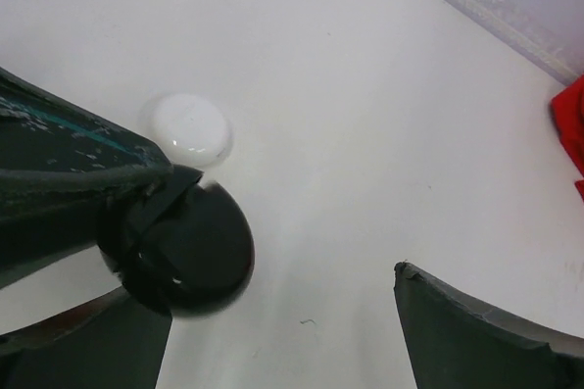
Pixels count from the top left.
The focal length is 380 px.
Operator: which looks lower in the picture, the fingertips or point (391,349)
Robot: point (391,349)
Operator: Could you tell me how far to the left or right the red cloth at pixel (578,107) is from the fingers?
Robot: right: 296 mm
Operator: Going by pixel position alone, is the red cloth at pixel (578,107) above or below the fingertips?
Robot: above
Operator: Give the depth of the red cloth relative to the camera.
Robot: approx. 384 mm
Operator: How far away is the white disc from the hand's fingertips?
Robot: approx. 130 mm
